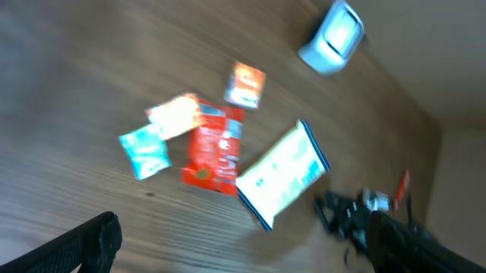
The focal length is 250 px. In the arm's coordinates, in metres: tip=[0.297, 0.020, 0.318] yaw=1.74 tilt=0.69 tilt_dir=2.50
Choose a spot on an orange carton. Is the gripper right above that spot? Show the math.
Orange carton: pixel (247, 78)
Going straight down, the gripper lands at: (136, 159)
Offset right in the image: about 0.189 m
Offset up in the image: about 0.141 m
Image right, in the arm's axes = (cos(yaw), sin(yaw)) = (cos(1.74), sin(1.74)) = (-0.168, 0.986)
Image up, in the arm's axes = (-sin(yaw), cos(yaw)) = (-0.986, -0.168)
Move = offset right * image right + offset up * image up = 0.189 * (-0.168, 0.986) + 0.141 * (-0.986, -0.168) = (-0.171, 0.163) m
New position = tip + move = (0.297, 0.020) + (-0.171, 0.163) = (0.126, 0.183) m
Distance to move = sqrt((-0.171)^2 + 0.163^2) = 0.236 m
Lined up (within 0.02 m)? 0.236 >= 0.02, so no
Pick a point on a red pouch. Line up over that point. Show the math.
Red pouch: pixel (209, 173)
Going straight down, the gripper lands at: (136, 159)
Offset right in the image: about 0.114 m
Offset up in the image: about -0.028 m
Image right, in the arm's axes = (cos(yaw), sin(yaw)) = (cos(1.74), sin(1.74)) = (-0.168, 0.986)
Image up, in the arm's axes = (-sin(yaw), cos(yaw)) = (-0.986, -0.168)
Move = offset right * image right + offset up * image up = 0.114 * (-0.168, 0.986) + (-0.028) * (-0.986, -0.168) = (0.008, 0.117) m
New position = tip + move = (0.297, 0.020) + (0.008, 0.117) = (0.305, 0.137) m
Distance to move = sqrt(0.008^2 + 0.117^2) = 0.117 m
Lined up to begin with (within 0.02 m)? 0.117 >= 0.02, so no
